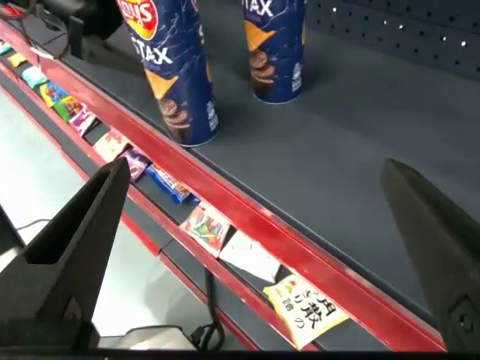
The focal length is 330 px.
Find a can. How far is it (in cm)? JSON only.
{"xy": [273, 16], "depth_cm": 31.6}
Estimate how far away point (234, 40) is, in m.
0.520
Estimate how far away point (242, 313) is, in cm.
106.3
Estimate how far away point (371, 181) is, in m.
0.322
